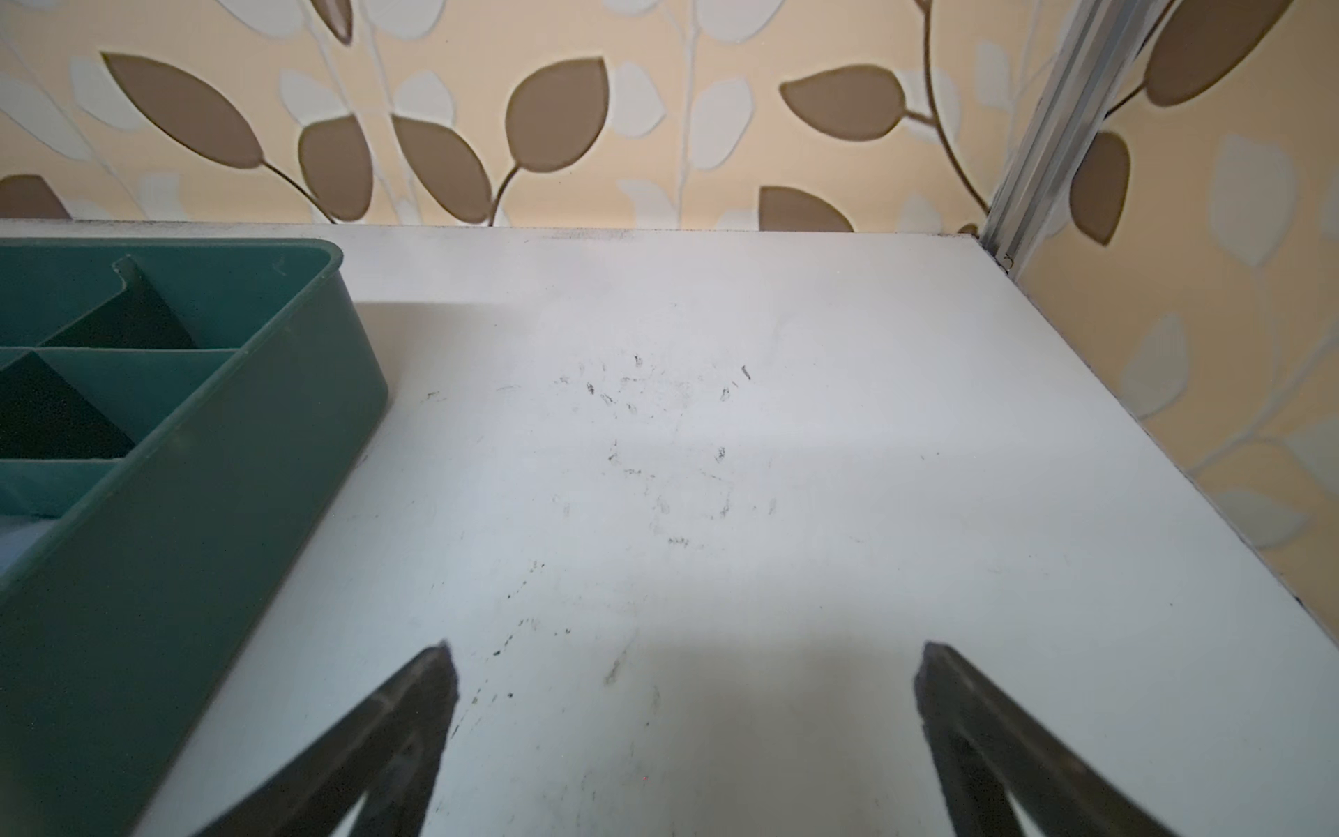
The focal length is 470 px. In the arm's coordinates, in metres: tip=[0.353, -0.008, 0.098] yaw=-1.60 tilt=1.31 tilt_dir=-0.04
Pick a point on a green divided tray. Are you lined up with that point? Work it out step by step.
Green divided tray: pixel (192, 321)
Going straight down, the gripper lands at: (672, 788)
Offset right in the image ≈ -0.271 m
Offset up in the image ≈ 0.191 m
Image right, in the arm's axes = (cos(yaw), sin(yaw)) = (cos(-1.60), sin(-1.60)) = (-0.029, -1.000)
Image up, in the arm's axes = (-sin(yaw), cos(yaw)) = (1.000, -0.029)
Move = offset right × image right + offset up × image up = -0.271 × (-0.029, -1.000) + 0.191 × (1.000, -0.029) = (0.199, 0.265) m
New position = tip + move = (0.353, -0.008) + (0.199, 0.265) = (0.552, 0.257) m
Distance to move = √(0.199² + 0.265²) = 0.331 m
Lined up (within 0.02 m)? 0.331 ≥ 0.02, so no
